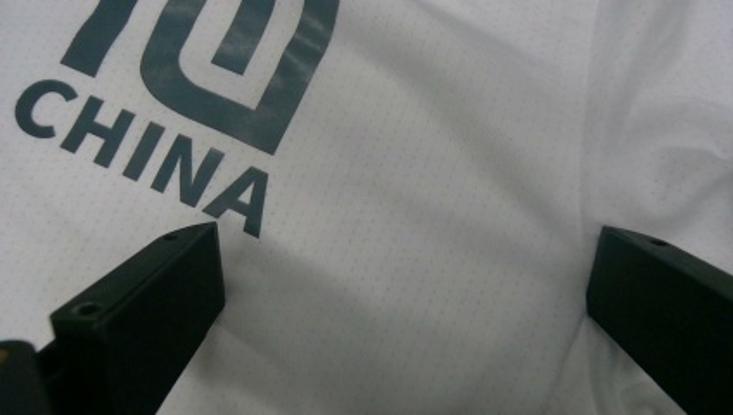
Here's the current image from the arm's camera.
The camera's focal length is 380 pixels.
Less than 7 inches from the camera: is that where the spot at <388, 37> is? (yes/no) yes
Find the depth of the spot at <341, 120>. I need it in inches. 5 inches
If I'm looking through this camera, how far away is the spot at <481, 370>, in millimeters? 99 millimeters
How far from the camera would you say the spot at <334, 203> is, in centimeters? 11 centimeters
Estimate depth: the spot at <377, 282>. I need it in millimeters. 94 millimeters
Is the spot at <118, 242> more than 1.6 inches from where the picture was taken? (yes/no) yes
